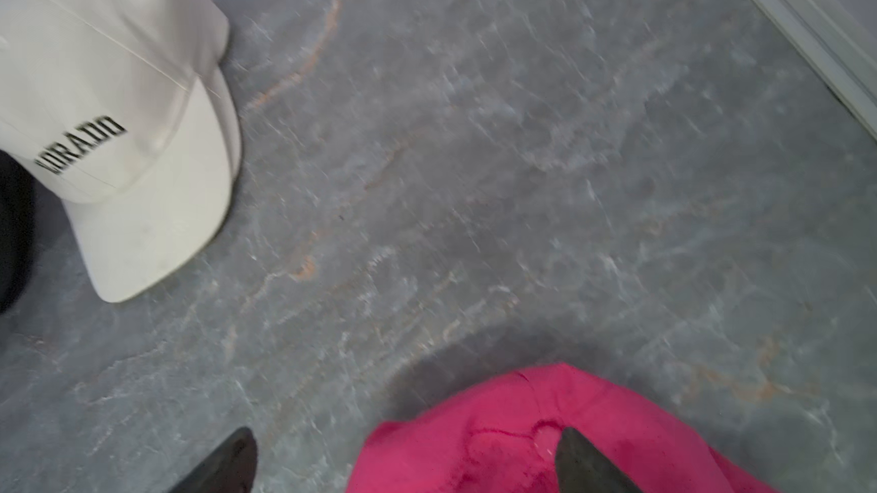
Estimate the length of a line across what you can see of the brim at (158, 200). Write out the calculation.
True span ≈ 18.0 cm
Edges: (86, 266), (239, 128)
Span in pixels = √((239 - 86)² + (266 - 128)²) = 206 px
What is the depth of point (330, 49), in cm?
27.6
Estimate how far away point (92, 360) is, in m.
0.287
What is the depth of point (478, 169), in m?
0.220
